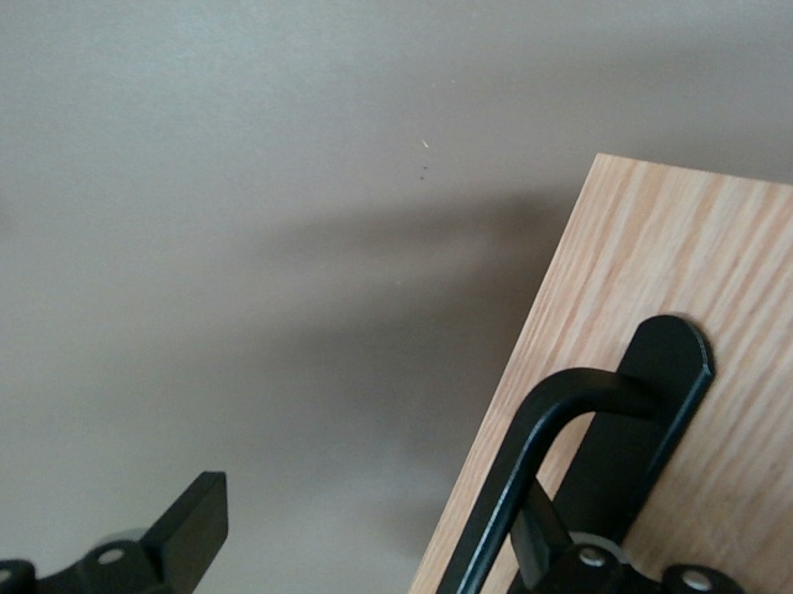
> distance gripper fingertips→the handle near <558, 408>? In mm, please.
70
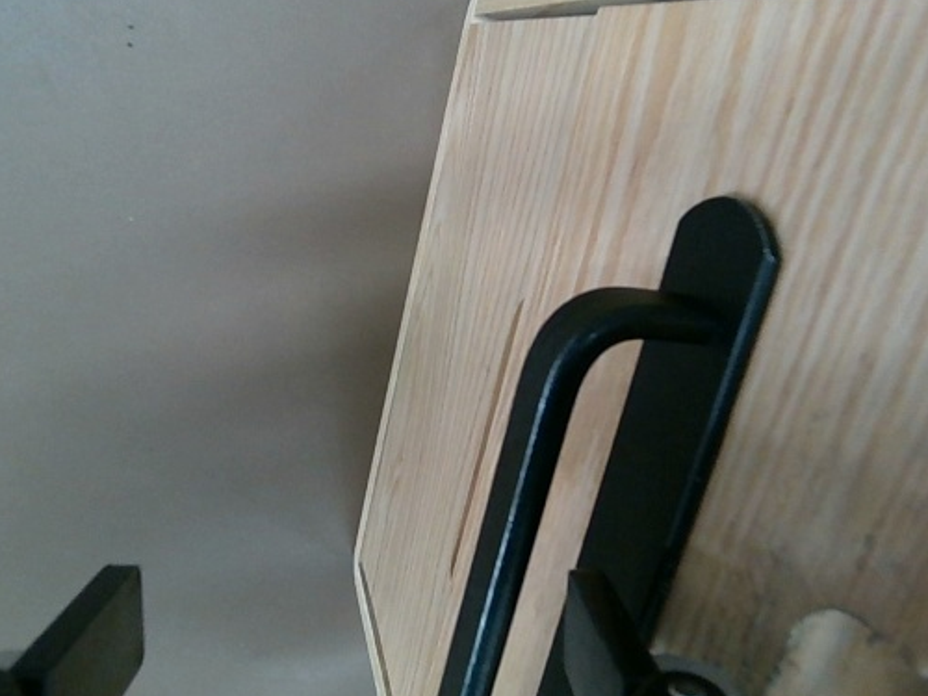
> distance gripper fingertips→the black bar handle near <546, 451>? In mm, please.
58
